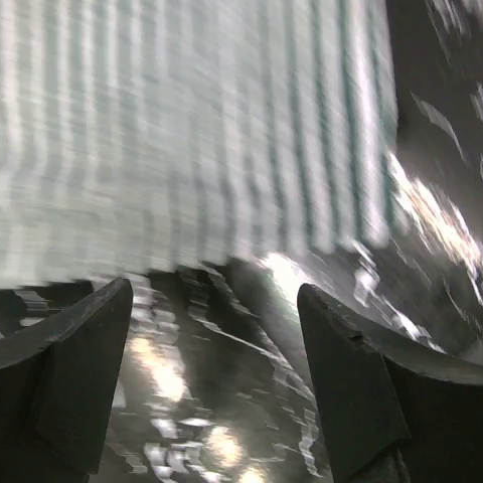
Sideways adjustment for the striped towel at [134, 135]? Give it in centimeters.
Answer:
left by 5.6 cm
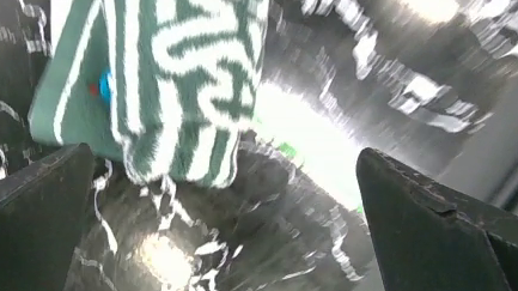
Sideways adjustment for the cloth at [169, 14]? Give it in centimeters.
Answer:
left by 2.4 cm
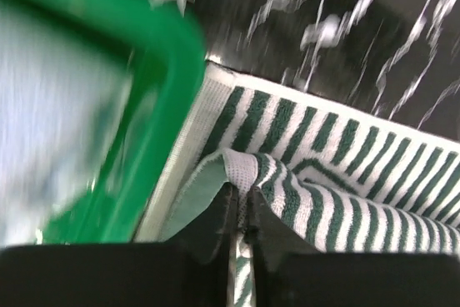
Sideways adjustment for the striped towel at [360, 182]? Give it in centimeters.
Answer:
right by 8.1 cm
